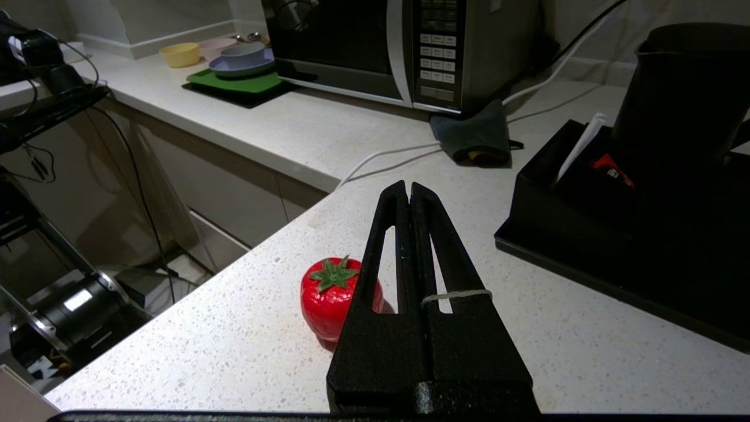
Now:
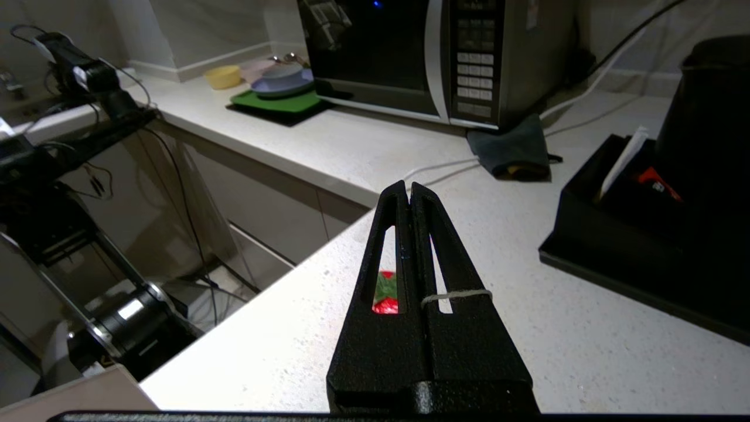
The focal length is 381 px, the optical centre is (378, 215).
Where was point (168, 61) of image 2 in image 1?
[121, 36]
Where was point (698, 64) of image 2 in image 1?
[653, 50]
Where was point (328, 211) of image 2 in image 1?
[287, 196]
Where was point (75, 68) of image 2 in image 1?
[10, 38]
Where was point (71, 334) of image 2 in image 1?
[14, 327]
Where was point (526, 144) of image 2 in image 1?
[488, 129]
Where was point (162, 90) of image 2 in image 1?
[113, 67]
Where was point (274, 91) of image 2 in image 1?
[234, 70]
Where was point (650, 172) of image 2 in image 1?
[605, 159]
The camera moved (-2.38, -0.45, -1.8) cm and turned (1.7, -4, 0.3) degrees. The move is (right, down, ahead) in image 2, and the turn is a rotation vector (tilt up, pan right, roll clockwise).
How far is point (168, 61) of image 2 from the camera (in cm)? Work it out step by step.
Match in image 1: (121, 36)
Lens distortion: small
With the camera's turn undone = (121, 36) rotated by (-1.7, 4, -0.3) degrees = (160, 58)
Parallax in x = 160 - 168 = -8 px, too small to triangulate
Depth: about 134.0 cm
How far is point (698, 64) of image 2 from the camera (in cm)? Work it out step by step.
Match in image 1: (653, 50)
Lens distortion: small
With the camera's turn undone = (653, 50) rotated by (-1.7, 4, -0.3) degrees = (691, 53)
Parallax in y = 53 - 64 = -11 px
Pixels from centre = 53 - 215 = -162 px
Depth = (focal length * move down - pixels from centre * move ahead) / parallax = (381 * (-0.45) - (-162) * (-1.8)) / (-11) = (-171.45 - 291.6) / (-11) = -463.05 / (-11) = 42.1 cm
